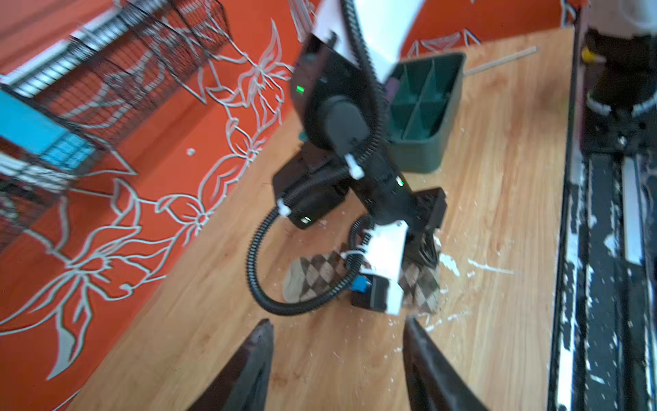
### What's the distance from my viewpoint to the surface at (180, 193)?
60.2 cm

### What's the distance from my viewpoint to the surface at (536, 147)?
36.4 cm

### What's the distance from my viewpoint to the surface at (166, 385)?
40.3 cm

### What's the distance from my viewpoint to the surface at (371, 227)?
26.8 cm

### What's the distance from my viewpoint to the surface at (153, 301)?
54.3 cm

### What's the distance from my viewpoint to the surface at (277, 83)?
78.7 cm

